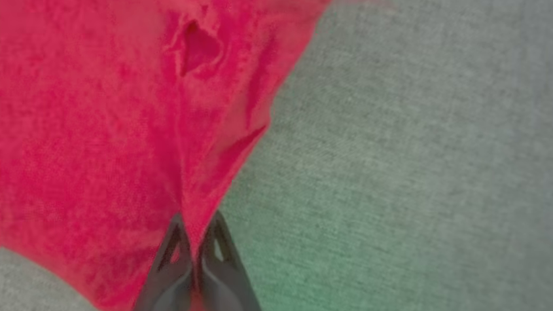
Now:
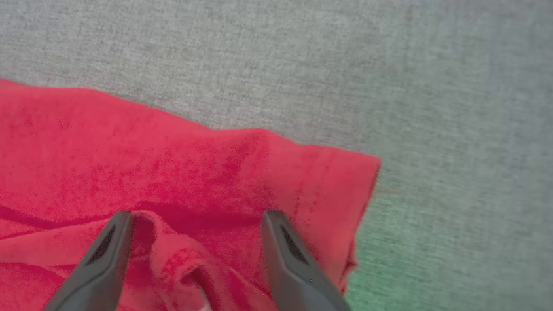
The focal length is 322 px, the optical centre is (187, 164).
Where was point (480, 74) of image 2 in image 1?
[431, 45]
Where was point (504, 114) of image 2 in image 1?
[448, 90]
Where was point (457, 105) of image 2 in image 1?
[403, 76]
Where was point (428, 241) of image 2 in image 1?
[353, 217]
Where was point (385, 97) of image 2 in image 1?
[330, 62]
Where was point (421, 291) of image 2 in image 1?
[340, 265]
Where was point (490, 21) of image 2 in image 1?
out of view
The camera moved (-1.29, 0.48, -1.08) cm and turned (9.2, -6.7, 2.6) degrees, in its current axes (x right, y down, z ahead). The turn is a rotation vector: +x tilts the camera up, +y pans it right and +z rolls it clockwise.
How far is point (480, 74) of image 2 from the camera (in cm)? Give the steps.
Match in image 1: (431, 45)
Lens distortion: too large to triangulate
Depth ~ 11.0 cm
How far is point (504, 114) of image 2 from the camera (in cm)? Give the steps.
Match in image 1: (448, 90)
Lens distortion: too large to triangulate
Depth ~ 10.6 cm
